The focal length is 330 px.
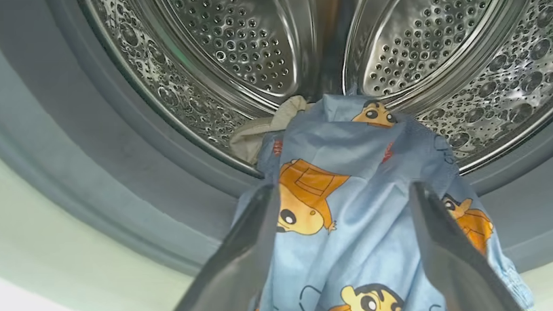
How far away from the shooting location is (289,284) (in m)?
0.144

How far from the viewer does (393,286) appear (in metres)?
0.142

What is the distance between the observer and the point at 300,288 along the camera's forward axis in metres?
0.143

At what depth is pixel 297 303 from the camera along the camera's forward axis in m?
0.142

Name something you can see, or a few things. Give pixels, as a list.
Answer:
- grey seal (106, 168)
